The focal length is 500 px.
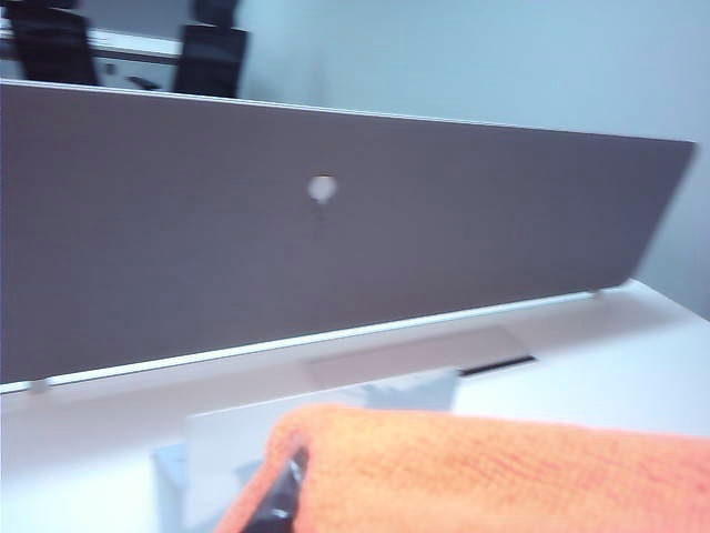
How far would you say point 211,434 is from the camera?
297 mm

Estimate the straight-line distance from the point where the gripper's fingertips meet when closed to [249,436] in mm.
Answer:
233

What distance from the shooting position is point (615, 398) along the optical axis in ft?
2.513

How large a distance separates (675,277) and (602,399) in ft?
2.460

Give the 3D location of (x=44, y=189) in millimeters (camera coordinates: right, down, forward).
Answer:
(-303, -74, 480)

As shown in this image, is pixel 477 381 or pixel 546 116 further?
pixel 546 116

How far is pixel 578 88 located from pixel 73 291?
1429 millimetres

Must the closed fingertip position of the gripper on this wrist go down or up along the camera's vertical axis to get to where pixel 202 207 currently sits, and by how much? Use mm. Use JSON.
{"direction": "up", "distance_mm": 106}

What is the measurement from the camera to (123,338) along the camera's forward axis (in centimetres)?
59.7

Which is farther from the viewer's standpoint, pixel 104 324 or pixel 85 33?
pixel 85 33

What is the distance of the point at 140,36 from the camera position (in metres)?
3.357

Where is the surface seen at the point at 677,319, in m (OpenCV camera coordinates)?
(0.649, 0.107, 1.050)

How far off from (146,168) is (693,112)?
1260mm

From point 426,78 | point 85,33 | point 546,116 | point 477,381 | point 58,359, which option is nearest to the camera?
point 58,359

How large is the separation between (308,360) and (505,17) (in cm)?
146.8

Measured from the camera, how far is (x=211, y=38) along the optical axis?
2948mm

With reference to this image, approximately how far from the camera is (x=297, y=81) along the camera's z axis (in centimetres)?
316.2

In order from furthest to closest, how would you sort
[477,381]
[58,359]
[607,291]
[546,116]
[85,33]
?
[85,33]
[546,116]
[607,291]
[477,381]
[58,359]

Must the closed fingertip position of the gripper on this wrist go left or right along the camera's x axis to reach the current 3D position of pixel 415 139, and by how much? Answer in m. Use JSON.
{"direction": "right", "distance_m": 0.075}

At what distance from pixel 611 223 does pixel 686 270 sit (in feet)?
1.681

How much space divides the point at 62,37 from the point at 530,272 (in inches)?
98.17

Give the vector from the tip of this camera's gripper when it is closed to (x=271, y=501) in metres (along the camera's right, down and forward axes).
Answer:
(-0.006, -0.001, -0.015)

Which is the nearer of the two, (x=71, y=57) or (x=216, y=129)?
(x=216, y=129)

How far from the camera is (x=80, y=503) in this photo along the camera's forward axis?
474 millimetres

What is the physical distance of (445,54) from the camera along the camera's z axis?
1.957 metres

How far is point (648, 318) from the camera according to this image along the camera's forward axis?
3.385ft

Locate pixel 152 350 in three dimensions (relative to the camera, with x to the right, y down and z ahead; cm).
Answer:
(-26.1, 10.2, 62.3)
